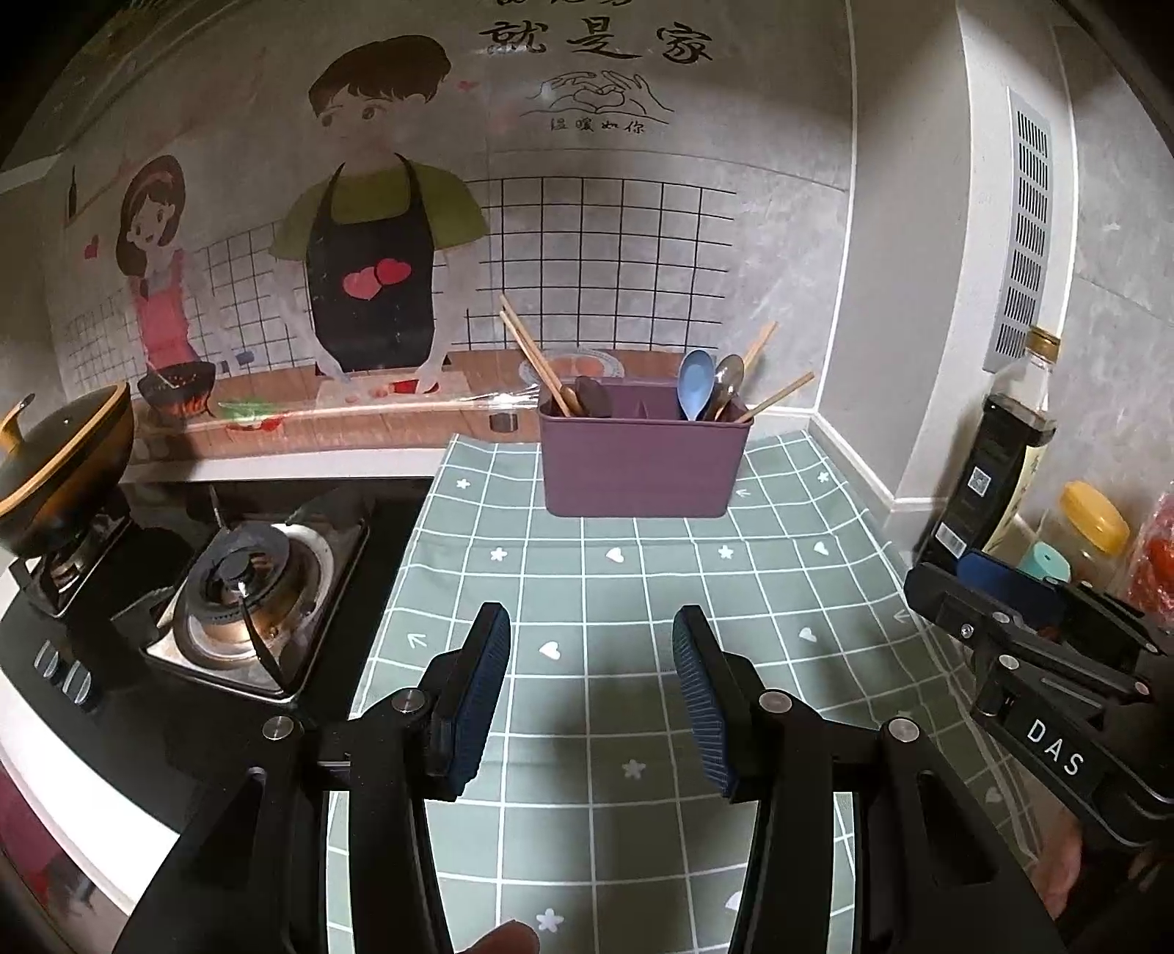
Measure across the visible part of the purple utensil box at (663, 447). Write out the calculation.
Physical size: about 18.0 cm
Edge pixels: (541, 447), (744, 447)
Size in pixels = 744 - 541 = 203 px
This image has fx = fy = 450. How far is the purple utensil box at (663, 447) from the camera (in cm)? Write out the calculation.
Distance = focal length * physical size / size in pixels = 450 * 18.0 / 203 = 39.9 cm
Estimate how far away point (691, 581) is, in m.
0.362
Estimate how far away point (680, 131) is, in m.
0.341
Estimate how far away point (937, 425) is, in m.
0.323
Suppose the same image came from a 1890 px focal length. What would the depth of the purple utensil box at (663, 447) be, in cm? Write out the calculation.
Distance = focal length * physical size / size in pixels = 1890 * 18.0 / 203 = 167.6 cm
